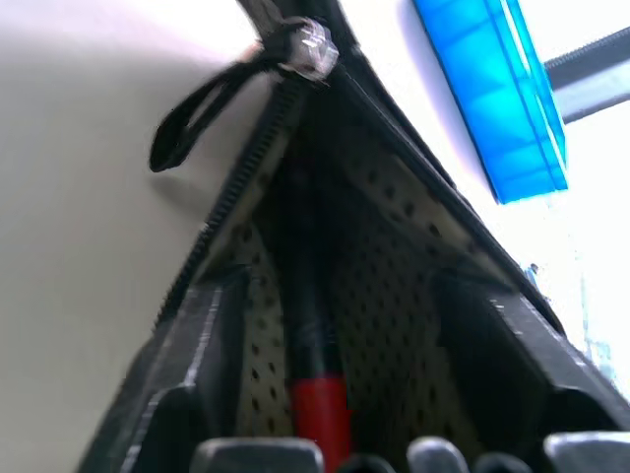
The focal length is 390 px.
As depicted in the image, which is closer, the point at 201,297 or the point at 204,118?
the point at 201,297

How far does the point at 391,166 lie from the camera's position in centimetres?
8.0

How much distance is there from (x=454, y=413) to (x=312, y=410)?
0.030 m

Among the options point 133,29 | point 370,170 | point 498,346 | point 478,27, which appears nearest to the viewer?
point 498,346

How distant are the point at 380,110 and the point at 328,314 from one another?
0.165 ft

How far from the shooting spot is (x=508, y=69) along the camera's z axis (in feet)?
1.275

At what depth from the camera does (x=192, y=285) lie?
0.070 m

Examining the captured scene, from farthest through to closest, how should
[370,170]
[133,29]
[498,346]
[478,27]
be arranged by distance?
[478,27] → [133,29] → [370,170] → [498,346]

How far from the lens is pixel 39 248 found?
82 mm

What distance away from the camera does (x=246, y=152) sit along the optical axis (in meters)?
0.077

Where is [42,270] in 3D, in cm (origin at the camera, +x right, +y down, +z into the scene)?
(-5.6, 0.7, 8.1)

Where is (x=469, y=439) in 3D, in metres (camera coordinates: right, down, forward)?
(0.028, 0.036, 0.068)

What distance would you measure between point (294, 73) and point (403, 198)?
0.109 feet

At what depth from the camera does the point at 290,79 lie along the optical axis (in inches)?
2.92

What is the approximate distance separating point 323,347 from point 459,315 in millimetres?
33

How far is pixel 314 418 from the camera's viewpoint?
0.086 m

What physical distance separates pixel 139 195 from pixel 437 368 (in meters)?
0.085

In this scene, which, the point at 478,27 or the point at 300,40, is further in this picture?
the point at 478,27

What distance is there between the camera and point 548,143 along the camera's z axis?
0.404 metres

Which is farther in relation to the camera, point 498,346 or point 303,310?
point 303,310

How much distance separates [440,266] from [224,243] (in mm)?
45

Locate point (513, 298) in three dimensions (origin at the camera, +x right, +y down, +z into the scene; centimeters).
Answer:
(3.6, 1.1, 6.7)

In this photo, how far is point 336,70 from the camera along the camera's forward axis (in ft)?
0.244
